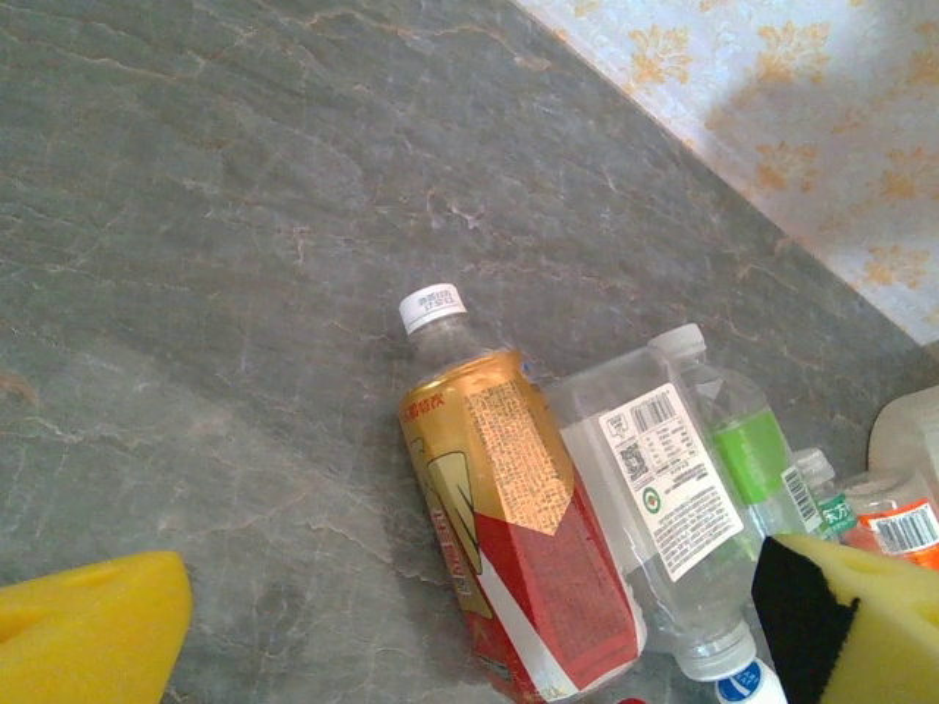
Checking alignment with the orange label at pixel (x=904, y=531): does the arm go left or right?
right
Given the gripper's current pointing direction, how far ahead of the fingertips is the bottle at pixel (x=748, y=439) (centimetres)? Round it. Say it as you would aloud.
twenty centimetres
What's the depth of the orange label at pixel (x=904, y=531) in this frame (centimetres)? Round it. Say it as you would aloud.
thirty-six centimetres
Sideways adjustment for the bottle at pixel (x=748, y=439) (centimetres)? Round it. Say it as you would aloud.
right: fifteen centimetres
